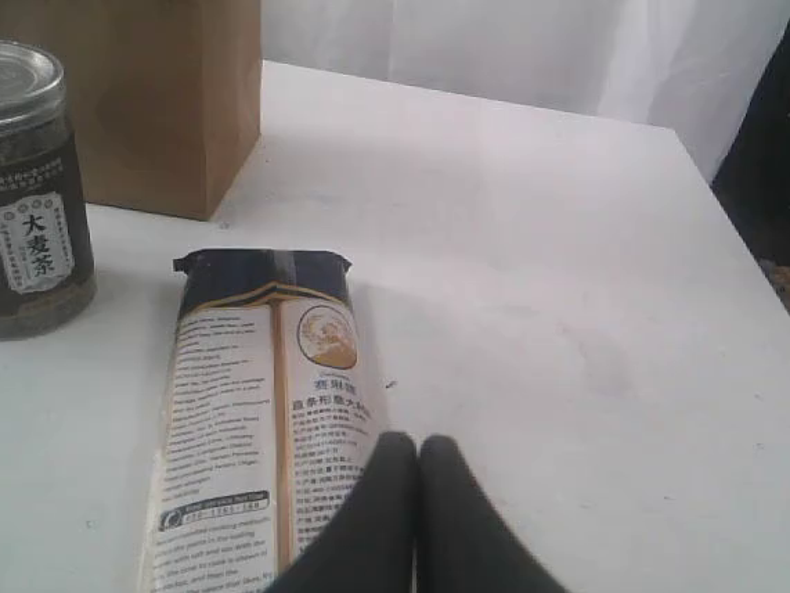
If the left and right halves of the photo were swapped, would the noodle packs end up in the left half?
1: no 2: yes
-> 1
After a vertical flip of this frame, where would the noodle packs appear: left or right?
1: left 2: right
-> 1
